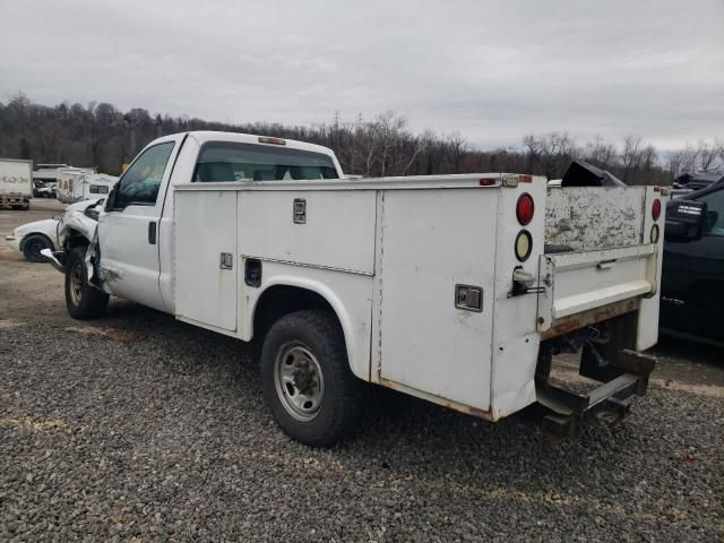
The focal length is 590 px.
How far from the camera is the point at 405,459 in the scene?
3623 millimetres

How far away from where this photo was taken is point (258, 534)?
286 cm

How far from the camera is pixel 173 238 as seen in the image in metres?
4.71

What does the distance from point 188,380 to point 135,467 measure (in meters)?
1.50

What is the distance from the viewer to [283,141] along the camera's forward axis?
18.4 feet

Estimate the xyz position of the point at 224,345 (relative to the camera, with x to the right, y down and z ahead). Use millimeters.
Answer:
(-1362, 734, 5883)

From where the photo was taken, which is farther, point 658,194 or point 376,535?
point 658,194

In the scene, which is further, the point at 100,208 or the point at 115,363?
the point at 100,208

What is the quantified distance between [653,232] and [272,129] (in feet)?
223

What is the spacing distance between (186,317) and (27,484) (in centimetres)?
169

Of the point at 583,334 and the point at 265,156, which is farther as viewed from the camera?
the point at 265,156

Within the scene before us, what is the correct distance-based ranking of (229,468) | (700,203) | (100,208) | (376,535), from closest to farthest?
(376,535) → (229,468) → (700,203) → (100,208)

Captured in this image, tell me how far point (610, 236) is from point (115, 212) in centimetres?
441

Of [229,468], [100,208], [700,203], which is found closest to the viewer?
[229,468]

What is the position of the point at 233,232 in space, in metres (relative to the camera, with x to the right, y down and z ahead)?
(-0.89, -0.27, 4.13)

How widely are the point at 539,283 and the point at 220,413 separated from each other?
2536mm

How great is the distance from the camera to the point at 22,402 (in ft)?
14.1

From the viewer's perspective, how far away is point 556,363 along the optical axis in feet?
18.3

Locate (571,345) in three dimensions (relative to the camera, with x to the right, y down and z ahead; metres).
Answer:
(1.20, 0.42, 3.39)

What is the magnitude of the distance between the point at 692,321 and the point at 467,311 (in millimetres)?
3738

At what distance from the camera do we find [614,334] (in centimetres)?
396

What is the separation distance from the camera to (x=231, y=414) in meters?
4.25

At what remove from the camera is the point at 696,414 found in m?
4.38
